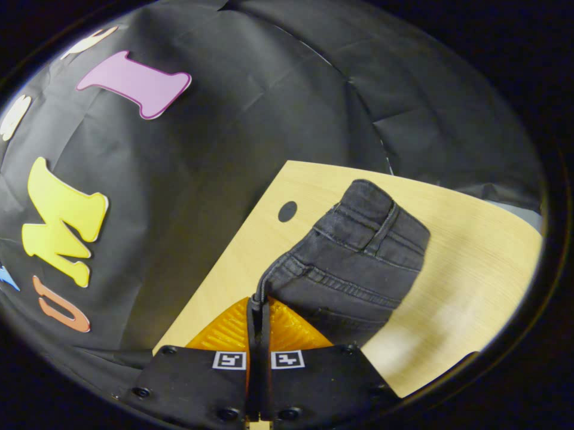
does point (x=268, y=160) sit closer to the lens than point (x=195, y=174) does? no
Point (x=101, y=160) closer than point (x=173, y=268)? yes
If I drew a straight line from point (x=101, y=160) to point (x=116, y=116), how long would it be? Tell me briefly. Straight-line distance, point (x=101, y=160) to point (x=116, y=116): 11.9 cm.
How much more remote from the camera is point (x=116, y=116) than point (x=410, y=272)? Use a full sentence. From the viewpoint, point (x=116, y=116) is farther than point (x=410, y=272) by approximately 5.8 cm.
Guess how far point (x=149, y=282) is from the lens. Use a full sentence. Point (x=149, y=282) appears at a camera distance of 41.1 cm.
